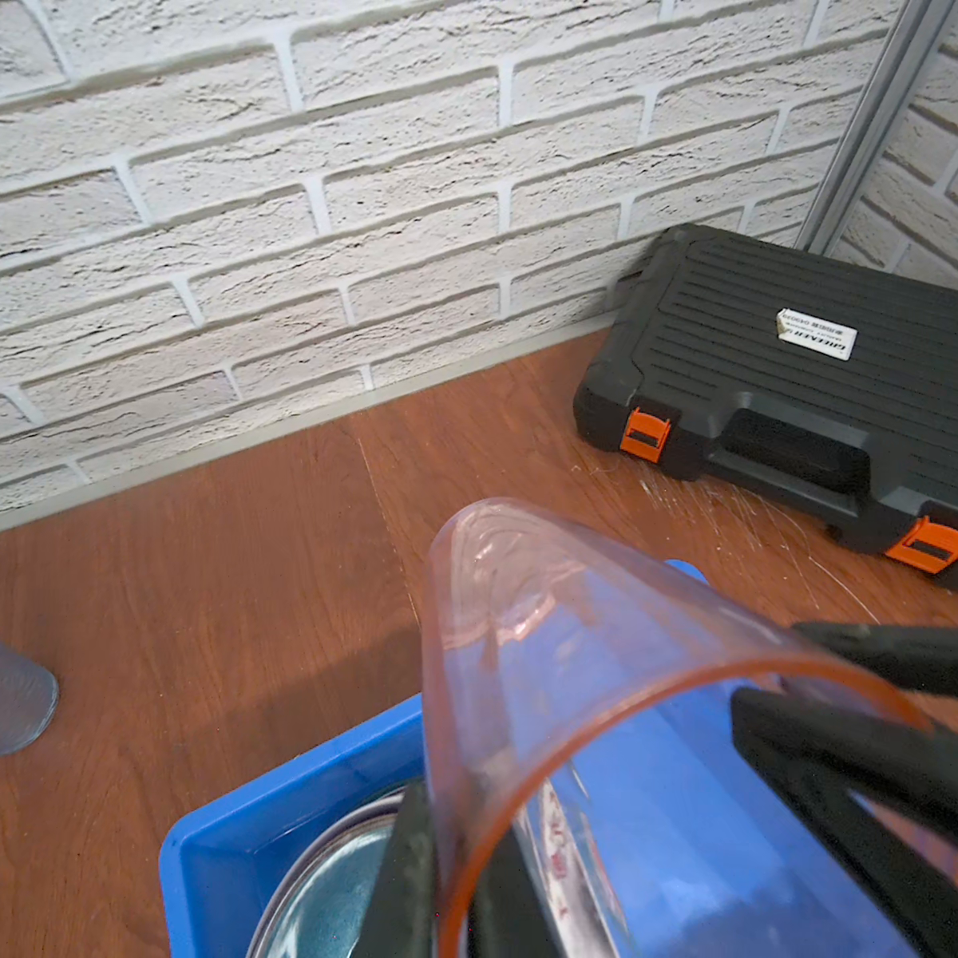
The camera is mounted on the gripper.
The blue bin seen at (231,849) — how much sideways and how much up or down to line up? Move 140 millimeters left and 253 millimeters down.
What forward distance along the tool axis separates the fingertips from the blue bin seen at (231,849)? It's 155 millimeters.
